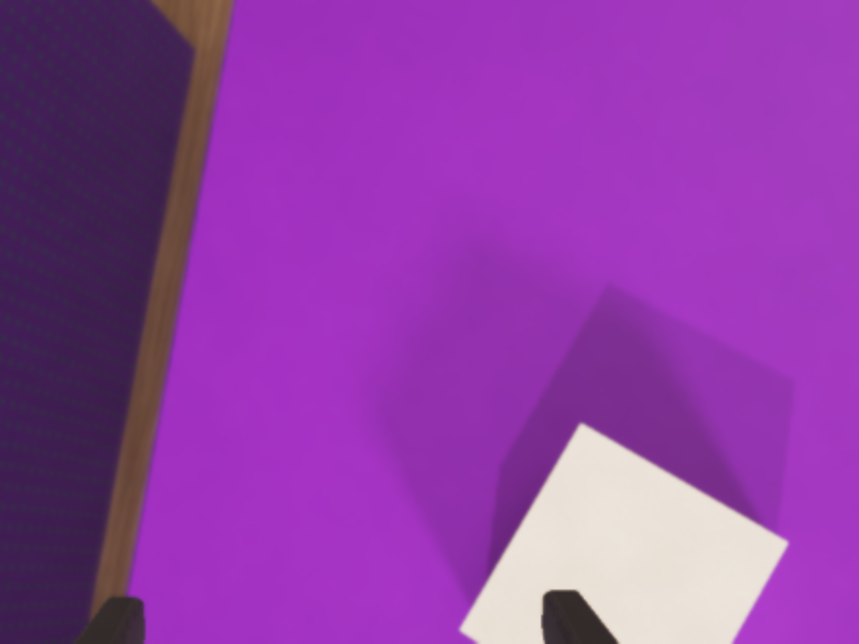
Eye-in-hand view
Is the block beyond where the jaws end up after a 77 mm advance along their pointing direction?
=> yep
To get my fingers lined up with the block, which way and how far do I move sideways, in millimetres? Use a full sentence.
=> The left-right offset of the block with respect to the end effector is 73 mm to the right.
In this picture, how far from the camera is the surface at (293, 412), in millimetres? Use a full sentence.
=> Looking through the camera, the surface at (293, 412) is about 362 mm away.
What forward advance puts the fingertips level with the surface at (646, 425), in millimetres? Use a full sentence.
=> The forward offset of the surface at (646, 425) from the gripper's fingertips along the tool axis is 163 mm.
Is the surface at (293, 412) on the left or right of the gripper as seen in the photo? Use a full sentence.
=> The surface at (293, 412) is positioned to the gripper's left.
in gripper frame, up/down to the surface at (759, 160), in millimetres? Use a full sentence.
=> The gripper's vertical error to the surface at (759, 160), expressed in its own frame, is 44 mm up.
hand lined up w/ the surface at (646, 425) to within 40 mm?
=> nope
